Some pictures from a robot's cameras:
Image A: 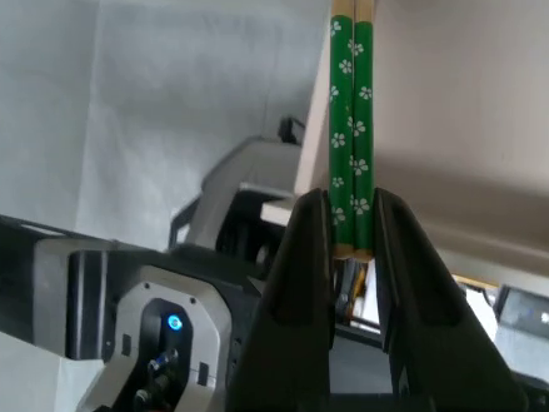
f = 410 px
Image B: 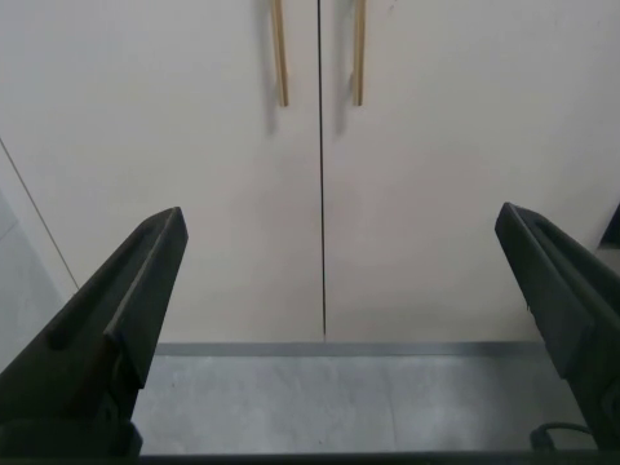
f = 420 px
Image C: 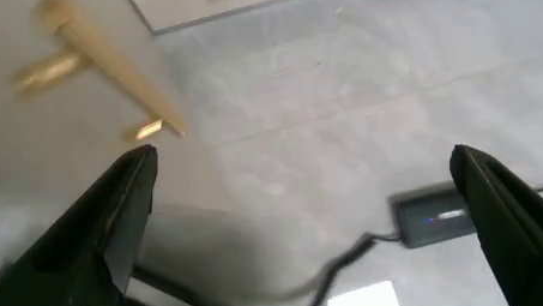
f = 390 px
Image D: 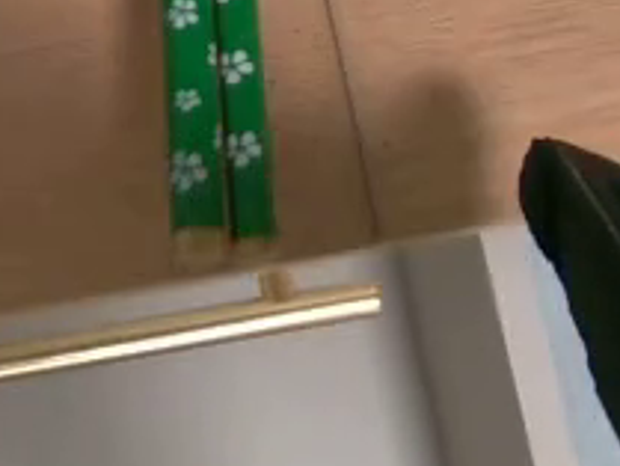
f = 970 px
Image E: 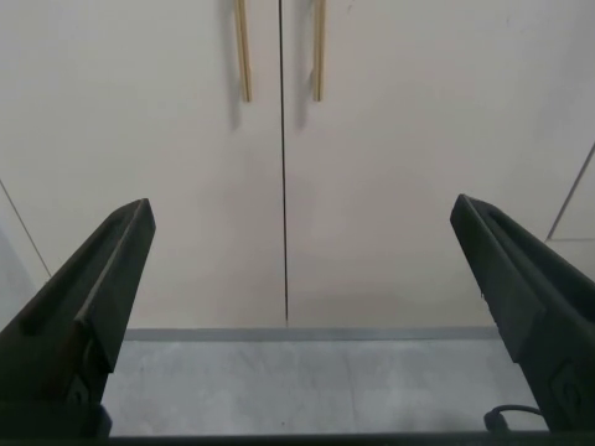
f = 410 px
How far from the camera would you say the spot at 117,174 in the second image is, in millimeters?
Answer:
539
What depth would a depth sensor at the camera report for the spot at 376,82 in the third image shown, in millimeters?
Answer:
819
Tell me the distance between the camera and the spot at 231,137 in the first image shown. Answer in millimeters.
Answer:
1048
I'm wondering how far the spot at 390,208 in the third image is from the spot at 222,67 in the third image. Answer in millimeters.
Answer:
450
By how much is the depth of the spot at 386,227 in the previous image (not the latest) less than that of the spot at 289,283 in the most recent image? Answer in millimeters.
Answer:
520
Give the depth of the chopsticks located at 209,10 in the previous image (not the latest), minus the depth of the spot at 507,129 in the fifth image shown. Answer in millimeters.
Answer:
-363
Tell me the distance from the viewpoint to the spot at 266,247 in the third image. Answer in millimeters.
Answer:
769
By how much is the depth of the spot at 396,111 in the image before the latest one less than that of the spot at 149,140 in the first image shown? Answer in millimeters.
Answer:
989
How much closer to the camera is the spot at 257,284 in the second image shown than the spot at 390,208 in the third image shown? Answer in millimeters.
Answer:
113
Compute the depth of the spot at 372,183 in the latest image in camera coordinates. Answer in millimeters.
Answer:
557
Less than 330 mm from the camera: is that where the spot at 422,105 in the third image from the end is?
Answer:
no
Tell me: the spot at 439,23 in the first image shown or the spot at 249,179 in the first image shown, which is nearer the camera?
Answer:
spot at 439,23 in the first image shown
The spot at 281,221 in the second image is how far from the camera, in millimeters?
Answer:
583
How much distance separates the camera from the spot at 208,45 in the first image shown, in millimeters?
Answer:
1058
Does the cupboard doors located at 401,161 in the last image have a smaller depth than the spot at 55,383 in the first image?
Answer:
yes
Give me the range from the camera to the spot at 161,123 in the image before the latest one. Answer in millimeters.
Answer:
151
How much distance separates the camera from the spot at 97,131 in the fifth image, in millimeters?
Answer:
493
